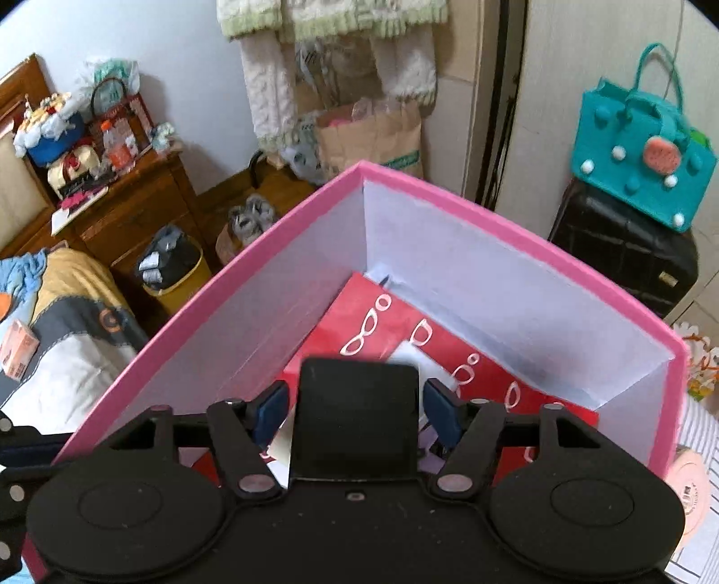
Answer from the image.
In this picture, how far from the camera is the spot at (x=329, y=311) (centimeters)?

23.3

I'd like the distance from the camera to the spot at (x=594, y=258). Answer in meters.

0.598

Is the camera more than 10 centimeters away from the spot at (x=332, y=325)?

yes

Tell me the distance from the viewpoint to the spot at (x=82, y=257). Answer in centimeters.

75.4

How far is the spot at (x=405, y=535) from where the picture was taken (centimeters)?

4.5

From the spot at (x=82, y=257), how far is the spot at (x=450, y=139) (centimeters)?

127.1

